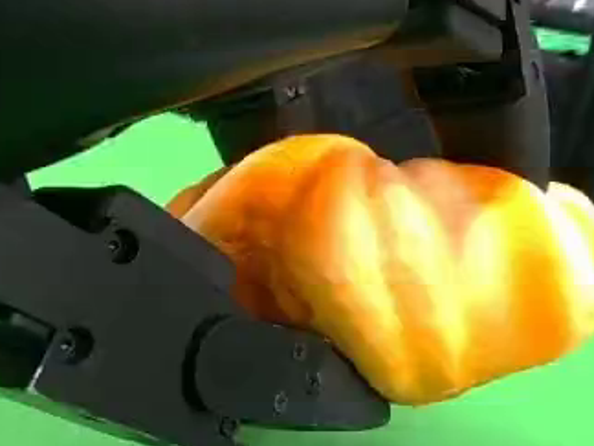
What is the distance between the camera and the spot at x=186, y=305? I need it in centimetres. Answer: 10.0 centimetres
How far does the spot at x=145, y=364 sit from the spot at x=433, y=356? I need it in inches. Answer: 2.0 inches
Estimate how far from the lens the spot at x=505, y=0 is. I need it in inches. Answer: 5.0 inches
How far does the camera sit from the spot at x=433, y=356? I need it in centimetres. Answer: 12.2 centimetres
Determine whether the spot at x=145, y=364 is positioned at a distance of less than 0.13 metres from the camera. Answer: Yes
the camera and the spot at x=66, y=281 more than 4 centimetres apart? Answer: Yes
